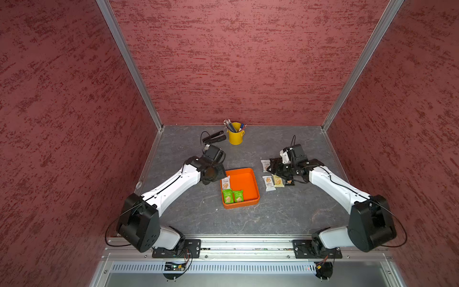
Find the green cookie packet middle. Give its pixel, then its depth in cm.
(238, 194), 89.8 cm
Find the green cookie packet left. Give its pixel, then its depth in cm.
(228, 193), 88.3 cm
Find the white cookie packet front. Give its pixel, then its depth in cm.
(268, 182), 94.6 cm
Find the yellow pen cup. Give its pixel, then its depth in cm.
(235, 138), 109.3 cm
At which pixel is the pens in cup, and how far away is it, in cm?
(227, 122), 101.6 cm
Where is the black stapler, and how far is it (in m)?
(219, 136), 1.149 m
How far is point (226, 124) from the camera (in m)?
1.016
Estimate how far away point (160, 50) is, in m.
0.866
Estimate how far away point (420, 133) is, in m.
0.632
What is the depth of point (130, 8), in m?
0.737
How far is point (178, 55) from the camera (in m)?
0.882
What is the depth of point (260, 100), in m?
1.103
